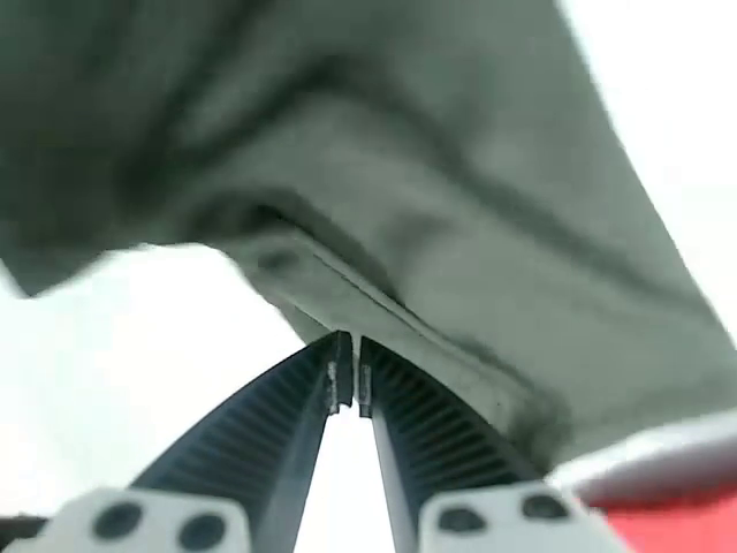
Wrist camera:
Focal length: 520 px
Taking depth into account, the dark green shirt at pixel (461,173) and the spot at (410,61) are 1.6 inches apart.
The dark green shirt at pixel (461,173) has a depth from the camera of 7.4 inches.
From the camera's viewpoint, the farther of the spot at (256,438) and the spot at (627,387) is the spot at (627,387).
